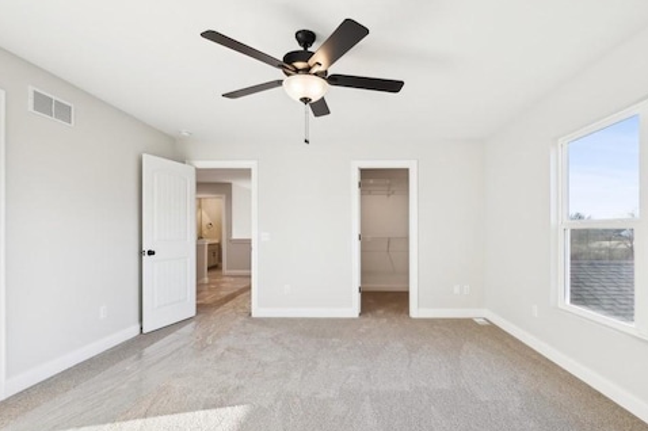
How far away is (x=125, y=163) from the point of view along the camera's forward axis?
369 centimetres

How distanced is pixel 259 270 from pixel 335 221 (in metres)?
1.26

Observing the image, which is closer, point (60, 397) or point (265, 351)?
point (60, 397)

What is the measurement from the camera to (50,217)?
282cm

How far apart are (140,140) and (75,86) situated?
35.8 inches

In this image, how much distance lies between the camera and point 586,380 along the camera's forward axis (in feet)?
7.20

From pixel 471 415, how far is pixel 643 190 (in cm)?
180

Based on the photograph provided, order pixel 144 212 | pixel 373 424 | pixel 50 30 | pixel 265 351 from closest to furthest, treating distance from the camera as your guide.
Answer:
pixel 373 424
pixel 50 30
pixel 265 351
pixel 144 212

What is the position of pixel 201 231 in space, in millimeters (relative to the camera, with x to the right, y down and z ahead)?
(-3577, 499, 9916)

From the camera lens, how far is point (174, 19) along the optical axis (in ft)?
6.66

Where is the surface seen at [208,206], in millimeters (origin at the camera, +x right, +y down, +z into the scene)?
(-3454, -238, 10159)

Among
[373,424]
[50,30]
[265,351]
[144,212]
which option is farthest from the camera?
[144,212]

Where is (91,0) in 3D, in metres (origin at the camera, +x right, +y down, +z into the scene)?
(-1.25, -1.16, 1.91)

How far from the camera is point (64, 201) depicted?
2.95m

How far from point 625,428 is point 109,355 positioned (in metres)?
4.06

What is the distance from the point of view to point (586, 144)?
2.44 meters

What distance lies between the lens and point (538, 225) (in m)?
2.92

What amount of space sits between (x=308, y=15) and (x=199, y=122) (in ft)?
7.86

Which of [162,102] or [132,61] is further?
[162,102]

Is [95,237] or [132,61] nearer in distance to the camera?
[132,61]

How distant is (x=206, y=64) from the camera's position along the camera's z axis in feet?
8.28

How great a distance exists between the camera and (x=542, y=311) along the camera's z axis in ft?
9.25

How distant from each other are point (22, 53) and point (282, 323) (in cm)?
340
